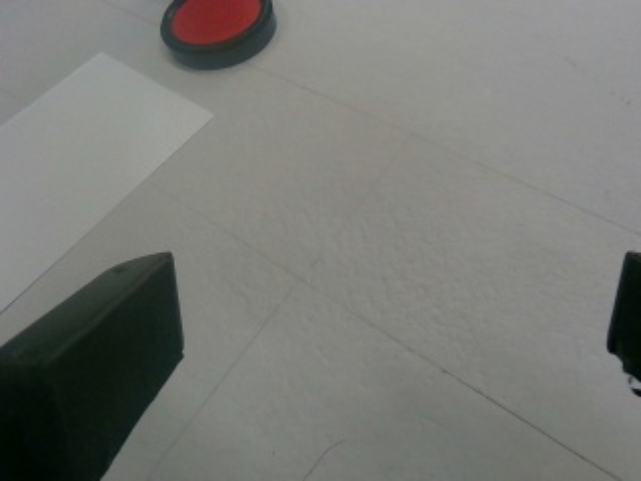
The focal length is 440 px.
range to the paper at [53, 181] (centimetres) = 24
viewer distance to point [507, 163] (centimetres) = 20
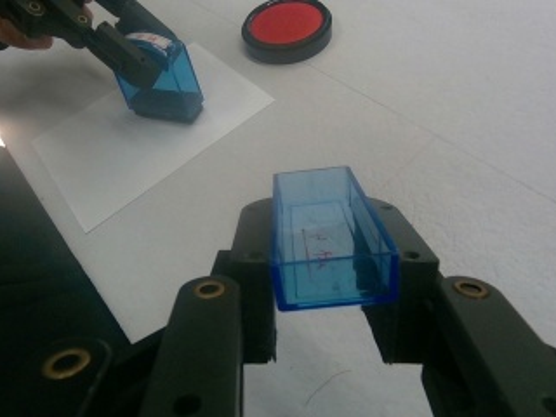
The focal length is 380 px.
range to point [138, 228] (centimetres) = 22
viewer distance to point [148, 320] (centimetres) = 19
